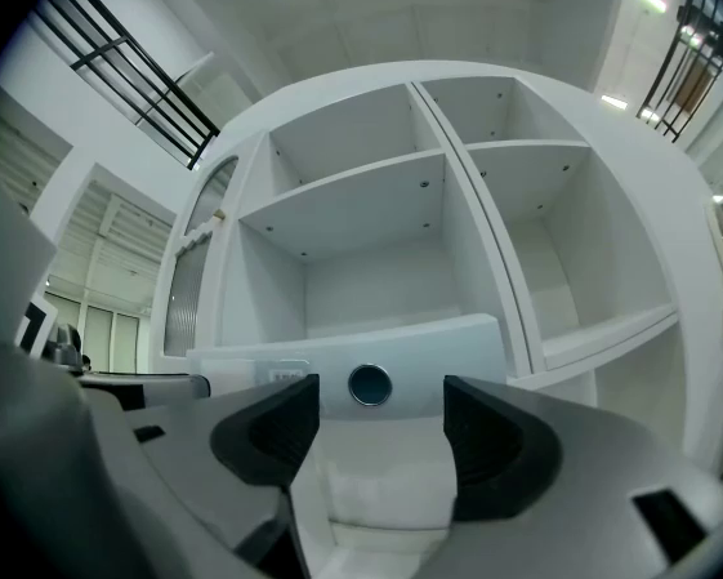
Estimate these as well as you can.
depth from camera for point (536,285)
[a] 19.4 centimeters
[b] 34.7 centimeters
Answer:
[b]
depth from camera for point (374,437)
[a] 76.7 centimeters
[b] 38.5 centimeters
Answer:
[b]
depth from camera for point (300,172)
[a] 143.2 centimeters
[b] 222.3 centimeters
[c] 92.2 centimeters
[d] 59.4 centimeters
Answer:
[d]
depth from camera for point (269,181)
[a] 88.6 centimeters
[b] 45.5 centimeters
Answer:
[b]
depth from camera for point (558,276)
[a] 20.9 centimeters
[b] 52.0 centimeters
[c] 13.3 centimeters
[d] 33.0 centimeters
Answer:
[d]
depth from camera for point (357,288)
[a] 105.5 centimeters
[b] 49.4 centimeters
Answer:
[b]
